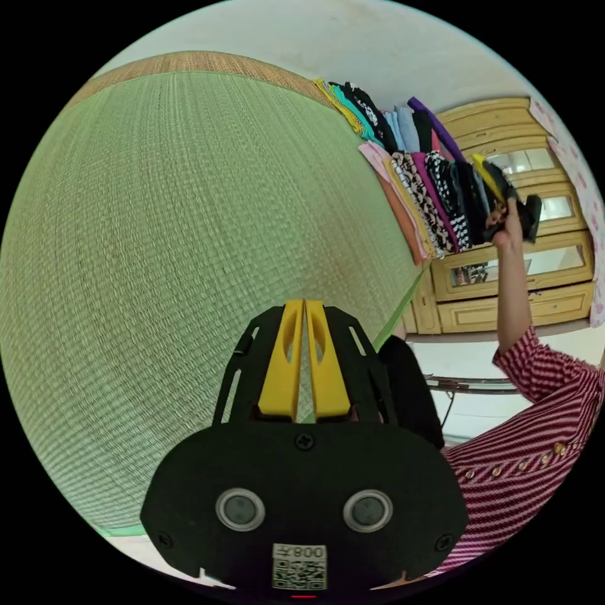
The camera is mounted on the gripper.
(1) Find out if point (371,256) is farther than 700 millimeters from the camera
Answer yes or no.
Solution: no
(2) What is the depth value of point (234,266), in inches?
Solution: I'd say 6.7 inches.
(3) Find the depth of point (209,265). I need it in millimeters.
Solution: About 155 millimeters.
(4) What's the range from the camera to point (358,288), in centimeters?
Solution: About 28.6 centimeters.
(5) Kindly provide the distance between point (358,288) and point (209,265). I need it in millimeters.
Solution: Around 224 millimeters, point to point.
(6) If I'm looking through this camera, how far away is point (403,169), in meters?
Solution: 0.384 meters from the camera.
